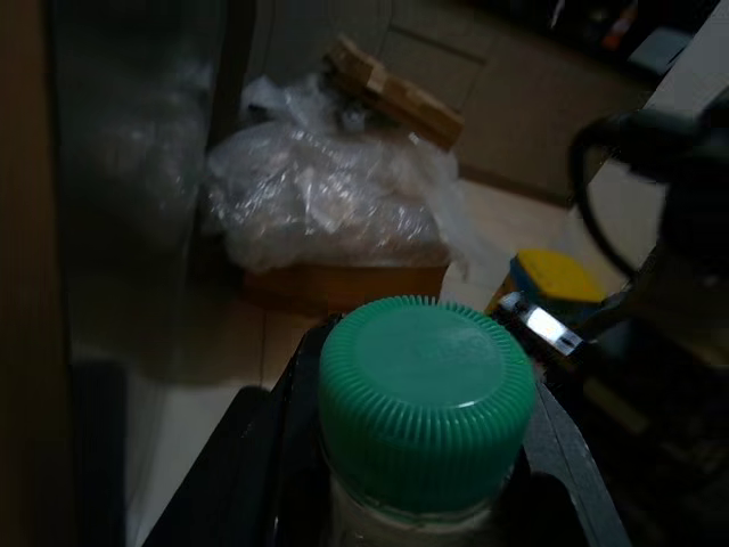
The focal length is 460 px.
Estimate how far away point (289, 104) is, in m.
0.96
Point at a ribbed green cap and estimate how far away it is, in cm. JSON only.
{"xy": [426, 384], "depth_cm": 6.3}
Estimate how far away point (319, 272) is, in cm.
100.6
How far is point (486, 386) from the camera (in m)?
0.06
